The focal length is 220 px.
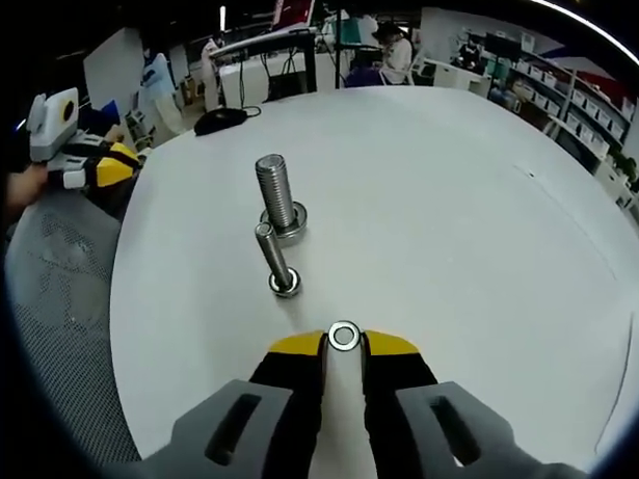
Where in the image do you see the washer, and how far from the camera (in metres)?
[344, 336], 0.120 metres

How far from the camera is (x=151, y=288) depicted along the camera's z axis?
14.7 cm

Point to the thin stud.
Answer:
[272,259]

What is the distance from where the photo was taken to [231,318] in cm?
13.1

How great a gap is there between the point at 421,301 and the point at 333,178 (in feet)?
0.48

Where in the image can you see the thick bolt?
[276, 193]

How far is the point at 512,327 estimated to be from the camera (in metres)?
0.10

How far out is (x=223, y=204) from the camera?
205 millimetres

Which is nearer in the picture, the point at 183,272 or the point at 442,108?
the point at 183,272

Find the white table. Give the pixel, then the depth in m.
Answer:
[456,228], 0.164 m

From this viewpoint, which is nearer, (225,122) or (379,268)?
(379,268)

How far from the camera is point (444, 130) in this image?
29.8 centimetres

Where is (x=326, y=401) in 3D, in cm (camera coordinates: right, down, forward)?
(0.2, 8.9, 9.6)

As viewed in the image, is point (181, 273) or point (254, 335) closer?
point (254, 335)

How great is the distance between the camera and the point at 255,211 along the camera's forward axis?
0.19 metres

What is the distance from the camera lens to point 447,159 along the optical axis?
9.26 inches

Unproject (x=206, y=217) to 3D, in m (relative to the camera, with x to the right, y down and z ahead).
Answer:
(-0.112, -0.021, 0.194)

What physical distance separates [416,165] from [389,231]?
0.369 feet

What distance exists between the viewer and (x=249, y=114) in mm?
383

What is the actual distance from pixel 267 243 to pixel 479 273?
153 mm

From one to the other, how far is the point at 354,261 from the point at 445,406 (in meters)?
0.12
